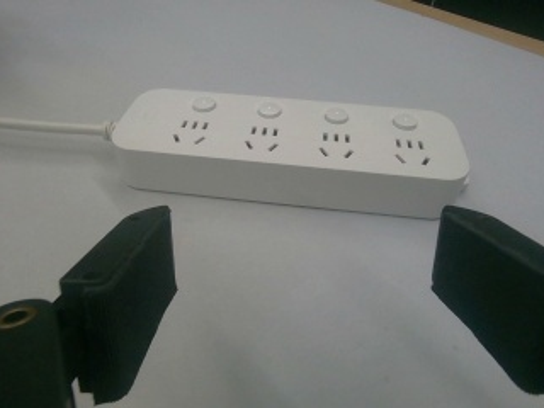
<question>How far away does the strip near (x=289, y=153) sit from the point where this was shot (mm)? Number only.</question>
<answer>205</answer>
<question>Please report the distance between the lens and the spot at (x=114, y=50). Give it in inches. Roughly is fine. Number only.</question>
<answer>14</answer>
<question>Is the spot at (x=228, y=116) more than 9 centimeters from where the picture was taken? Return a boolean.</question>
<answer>true</answer>
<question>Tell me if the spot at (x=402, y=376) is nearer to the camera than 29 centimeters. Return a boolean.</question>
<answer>true</answer>
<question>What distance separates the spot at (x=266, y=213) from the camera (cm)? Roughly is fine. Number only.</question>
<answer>22</answer>
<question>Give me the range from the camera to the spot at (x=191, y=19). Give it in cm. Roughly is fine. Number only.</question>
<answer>42</answer>
